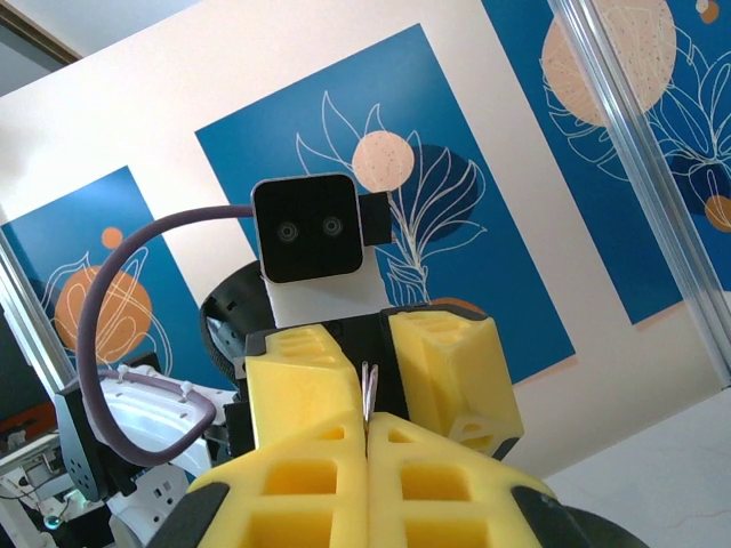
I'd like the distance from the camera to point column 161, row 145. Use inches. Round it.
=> 29
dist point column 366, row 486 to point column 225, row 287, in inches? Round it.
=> 8
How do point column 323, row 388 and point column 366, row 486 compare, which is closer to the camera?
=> point column 366, row 486
